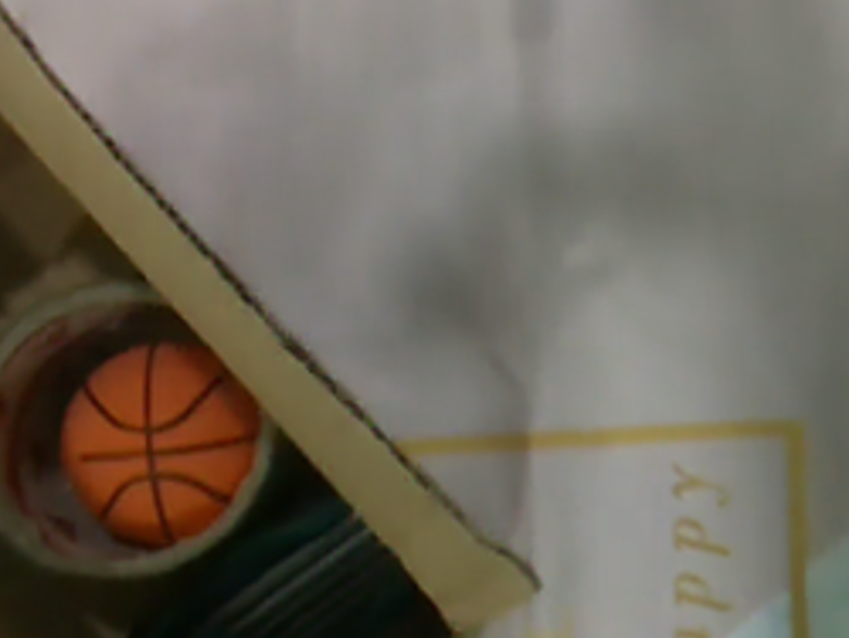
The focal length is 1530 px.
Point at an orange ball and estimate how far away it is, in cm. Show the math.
Position in the image: (161, 422)
Opposite edges: (93, 374), (225, 506)
Apparent span = √((225 − 93)² + (506 − 374)²) = 187 px
Real span ≈ 5.2 cm
Distance = focal length × real span / apparent span = 1530 × 5.2 / 187 = 42.5 cm
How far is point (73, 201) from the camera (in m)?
0.47
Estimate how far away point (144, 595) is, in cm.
46.8
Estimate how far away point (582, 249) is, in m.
0.48
